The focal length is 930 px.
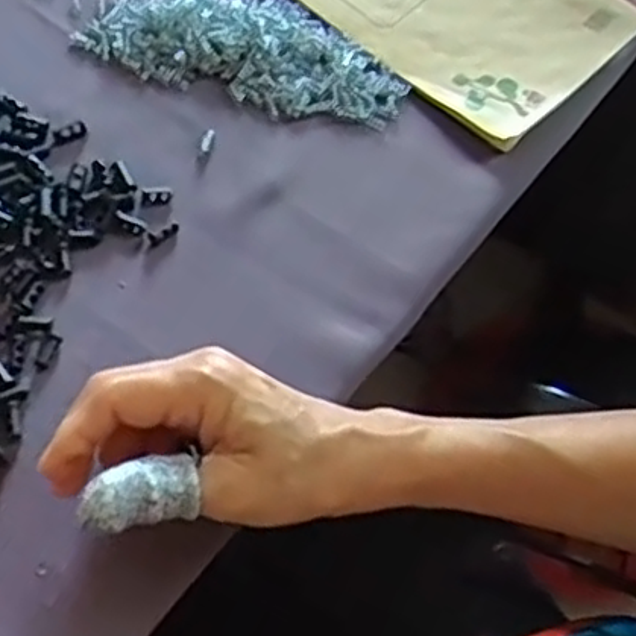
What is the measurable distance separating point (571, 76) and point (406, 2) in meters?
0.111

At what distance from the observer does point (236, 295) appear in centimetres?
46.1

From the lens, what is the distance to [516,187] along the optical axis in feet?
1.670

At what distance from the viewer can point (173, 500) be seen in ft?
1.139

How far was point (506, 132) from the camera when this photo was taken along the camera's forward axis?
1.703 feet

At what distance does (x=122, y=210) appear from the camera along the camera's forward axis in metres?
0.475

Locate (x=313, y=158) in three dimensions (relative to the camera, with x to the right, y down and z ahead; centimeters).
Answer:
(-0.3, -8.7, 50.6)

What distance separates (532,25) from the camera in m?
0.562

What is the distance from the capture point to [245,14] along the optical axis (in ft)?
1.779

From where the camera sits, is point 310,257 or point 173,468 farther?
point 310,257

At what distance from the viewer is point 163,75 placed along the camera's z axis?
529 millimetres

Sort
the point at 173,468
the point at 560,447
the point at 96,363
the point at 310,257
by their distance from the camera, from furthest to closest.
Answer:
the point at 310,257 → the point at 96,363 → the point at 560,447 → the point at 173,468

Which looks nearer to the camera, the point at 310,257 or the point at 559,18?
the point at 310,257

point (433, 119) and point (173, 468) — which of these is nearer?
point (173, 468)

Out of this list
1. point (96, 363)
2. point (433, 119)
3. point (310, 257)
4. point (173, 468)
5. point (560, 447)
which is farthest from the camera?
point (433, 119)

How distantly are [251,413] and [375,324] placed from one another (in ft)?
0.396

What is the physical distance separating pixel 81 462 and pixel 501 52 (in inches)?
13.73

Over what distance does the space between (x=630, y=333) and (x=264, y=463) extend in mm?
608

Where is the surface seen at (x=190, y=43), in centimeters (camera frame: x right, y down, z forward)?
(-7.5, -16.0, 53.0)

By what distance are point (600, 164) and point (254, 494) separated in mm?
450

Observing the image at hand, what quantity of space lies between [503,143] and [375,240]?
0.328 feet

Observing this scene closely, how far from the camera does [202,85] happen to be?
528 millimetres

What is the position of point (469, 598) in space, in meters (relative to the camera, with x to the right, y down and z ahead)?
(0.077, 0.142, 0.501)
